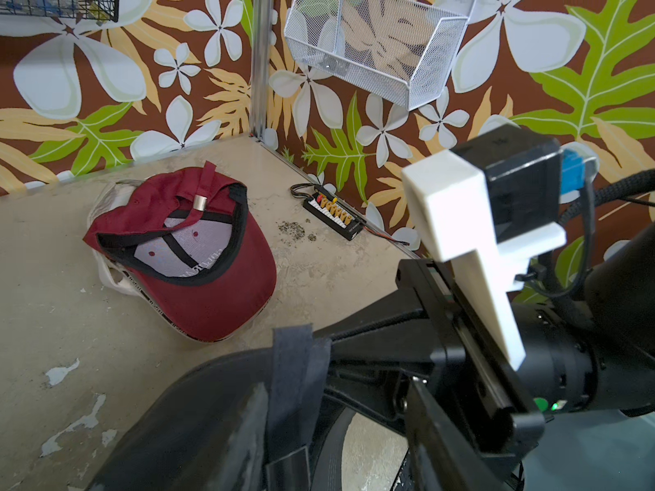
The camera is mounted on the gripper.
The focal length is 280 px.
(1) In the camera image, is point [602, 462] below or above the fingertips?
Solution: Below.
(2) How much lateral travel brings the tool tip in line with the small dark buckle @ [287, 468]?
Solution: Left: 22 mm.
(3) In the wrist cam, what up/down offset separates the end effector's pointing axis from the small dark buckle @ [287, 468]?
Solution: Down: 45 mm.
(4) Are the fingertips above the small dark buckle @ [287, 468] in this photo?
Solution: Yes.
